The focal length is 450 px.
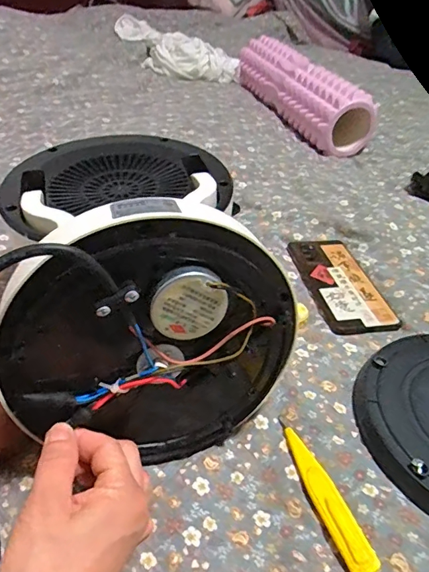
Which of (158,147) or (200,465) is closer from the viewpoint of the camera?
(200,465)

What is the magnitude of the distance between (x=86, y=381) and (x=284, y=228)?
382 millimetres

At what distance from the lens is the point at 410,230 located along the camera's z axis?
603mm

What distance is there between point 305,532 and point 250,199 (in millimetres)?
470

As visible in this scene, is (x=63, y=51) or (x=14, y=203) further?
(x=63, y=51)

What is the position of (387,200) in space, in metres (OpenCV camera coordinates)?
(0.247, -0.121, 0.638)

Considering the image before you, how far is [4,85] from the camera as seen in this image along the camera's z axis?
2.676 feet

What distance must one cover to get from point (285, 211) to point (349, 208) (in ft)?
0.346

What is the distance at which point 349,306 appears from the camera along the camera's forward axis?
0.487 metres

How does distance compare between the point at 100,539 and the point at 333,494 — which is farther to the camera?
the point at 333,494

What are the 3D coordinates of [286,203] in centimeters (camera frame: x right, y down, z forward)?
(10.6, -12.0, 65.2)

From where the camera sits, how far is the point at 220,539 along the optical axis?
12.15 inches

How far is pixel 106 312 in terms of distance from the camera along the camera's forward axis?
0.259 m

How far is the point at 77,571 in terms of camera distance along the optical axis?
0.225m

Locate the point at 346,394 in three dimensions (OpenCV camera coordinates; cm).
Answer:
(11.5, 9.4, 38.9)

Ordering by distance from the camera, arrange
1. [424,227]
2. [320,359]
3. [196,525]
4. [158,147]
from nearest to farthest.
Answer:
[196,525] < [320,359] < [158,147] < [424,227]

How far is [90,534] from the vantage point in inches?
9.28

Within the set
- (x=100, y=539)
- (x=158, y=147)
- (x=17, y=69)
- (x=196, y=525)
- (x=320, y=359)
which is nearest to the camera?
(x=100, y=539)

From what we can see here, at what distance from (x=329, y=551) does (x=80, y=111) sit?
825 mm

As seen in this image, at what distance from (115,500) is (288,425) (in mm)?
166

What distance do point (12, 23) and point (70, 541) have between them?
1046mm

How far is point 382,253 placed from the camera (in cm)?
56.4

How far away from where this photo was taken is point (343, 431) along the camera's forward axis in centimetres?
35.8
